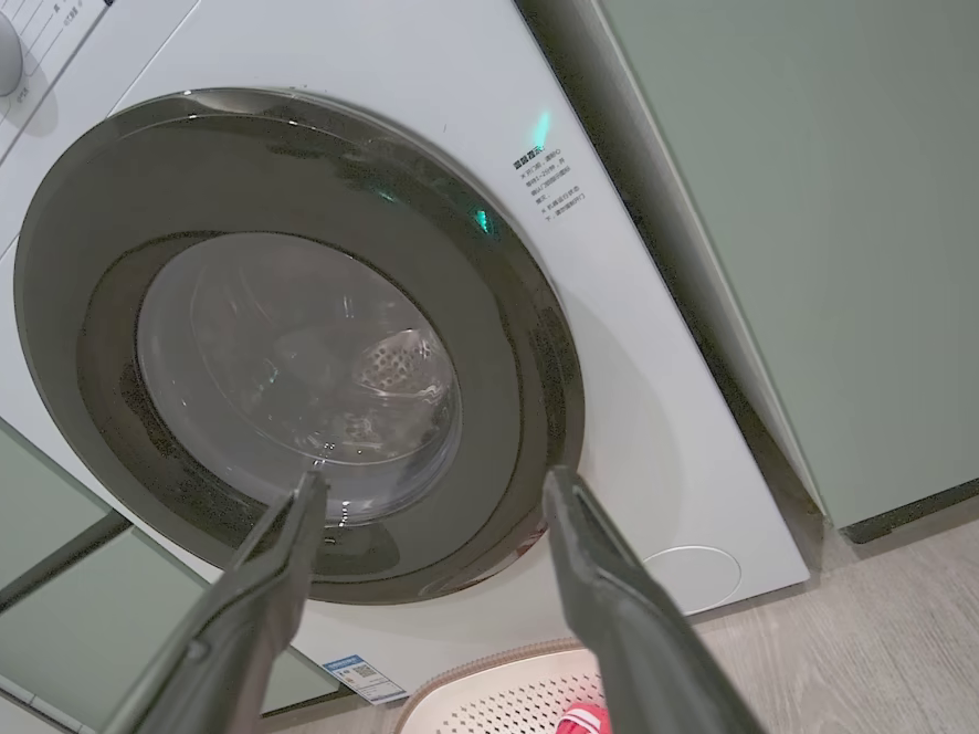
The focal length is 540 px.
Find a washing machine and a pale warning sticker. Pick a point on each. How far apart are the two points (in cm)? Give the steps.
Washing machine: pixel (237, 224), depth ≈ 38.5 cm
Pale warning sticker: pixel (546, 172), depth ≈ 35.7 cm
Offset across the image ≈ 21.7 cm
Depth offset = 38.5 - 35.7 = 2.8 cm
Total distance = sqrt(offset across the image^2 + depth offset^2) = sqrt(21.7^2 + 2.8^2) = 21.9 cm
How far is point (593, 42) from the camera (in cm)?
32.6
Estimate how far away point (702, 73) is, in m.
0.322
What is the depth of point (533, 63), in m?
0.324
